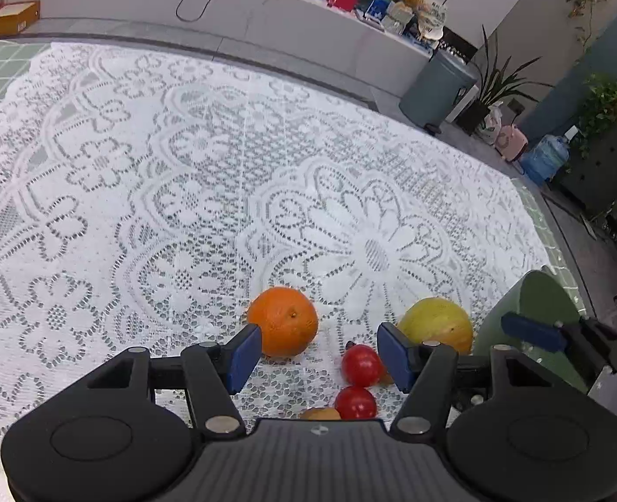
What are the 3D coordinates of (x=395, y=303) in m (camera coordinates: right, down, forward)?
(0.080, 0.048, 0.289)

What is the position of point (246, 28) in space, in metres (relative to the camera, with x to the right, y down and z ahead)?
(-0.302, -1.044, 1.253)

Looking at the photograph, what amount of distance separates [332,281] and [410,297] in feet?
0.275

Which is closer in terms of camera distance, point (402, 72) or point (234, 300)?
point (234, 300)

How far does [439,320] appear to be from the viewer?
0.748 feet

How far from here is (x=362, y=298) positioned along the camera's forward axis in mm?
278

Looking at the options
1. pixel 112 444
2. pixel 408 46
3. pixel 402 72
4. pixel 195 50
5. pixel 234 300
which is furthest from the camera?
pixel 402 72

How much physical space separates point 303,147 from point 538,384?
33.5 centimetres

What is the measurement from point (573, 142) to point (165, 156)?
9.318ft

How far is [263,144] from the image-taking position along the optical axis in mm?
333

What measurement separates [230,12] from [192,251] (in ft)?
4.814

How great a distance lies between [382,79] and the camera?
1542 mm

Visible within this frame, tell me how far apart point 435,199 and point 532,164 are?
2300mm

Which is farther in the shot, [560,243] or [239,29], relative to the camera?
[560,243]

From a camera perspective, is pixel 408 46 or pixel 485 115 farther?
pixel 485 115

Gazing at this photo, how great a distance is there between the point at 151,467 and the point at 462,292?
358mm

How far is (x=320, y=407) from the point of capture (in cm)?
21.2

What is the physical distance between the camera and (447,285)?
1.094ft

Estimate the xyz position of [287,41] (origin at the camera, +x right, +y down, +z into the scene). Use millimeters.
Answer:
(-108, -1009, 1338)

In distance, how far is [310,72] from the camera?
138.9 cm

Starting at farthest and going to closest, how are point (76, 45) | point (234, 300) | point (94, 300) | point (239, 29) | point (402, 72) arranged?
point (402, 72) > point (239, 29) > point (76, 45) > point (234, 300) > point (94, 300)

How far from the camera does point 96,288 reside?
0.621 ft

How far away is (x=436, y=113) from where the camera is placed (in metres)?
1.474
